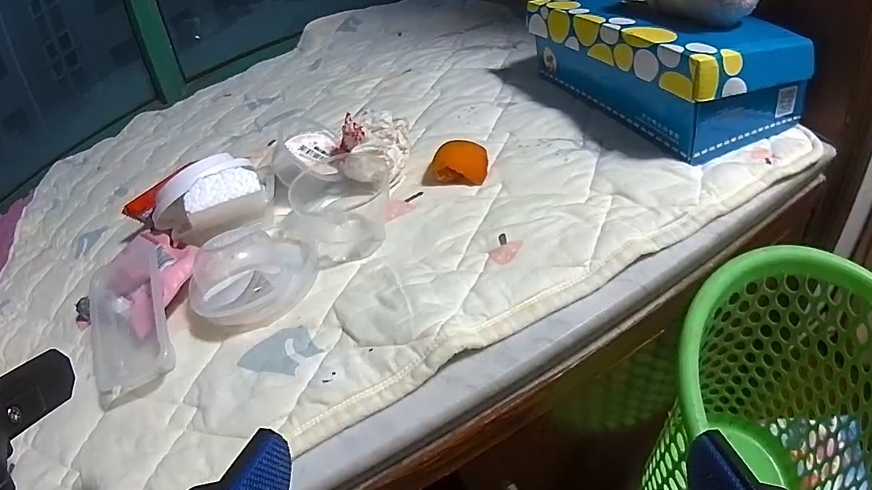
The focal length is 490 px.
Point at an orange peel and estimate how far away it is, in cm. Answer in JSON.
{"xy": [456, 163], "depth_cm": 34.4}
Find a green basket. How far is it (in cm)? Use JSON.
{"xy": [815, 386], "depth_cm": 40.9}
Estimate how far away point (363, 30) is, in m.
0.692
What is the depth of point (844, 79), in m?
0.317
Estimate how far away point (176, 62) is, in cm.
63.2
